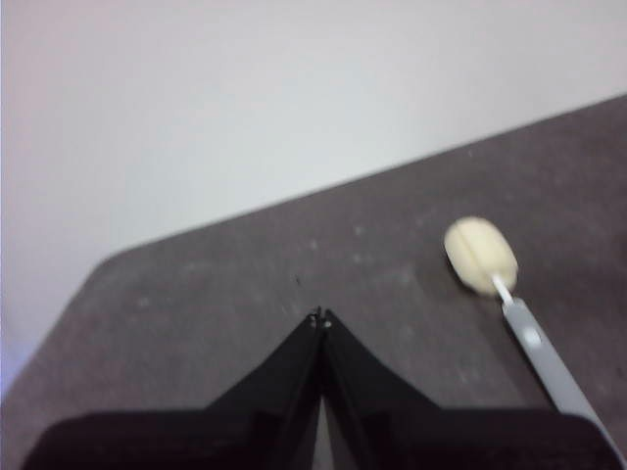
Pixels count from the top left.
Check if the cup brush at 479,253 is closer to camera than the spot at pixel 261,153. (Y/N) Y
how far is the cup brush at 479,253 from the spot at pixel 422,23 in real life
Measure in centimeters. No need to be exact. 44 centimeters
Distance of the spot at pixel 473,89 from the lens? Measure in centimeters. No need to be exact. 73 centimeters
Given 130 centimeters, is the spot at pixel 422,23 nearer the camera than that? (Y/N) Y
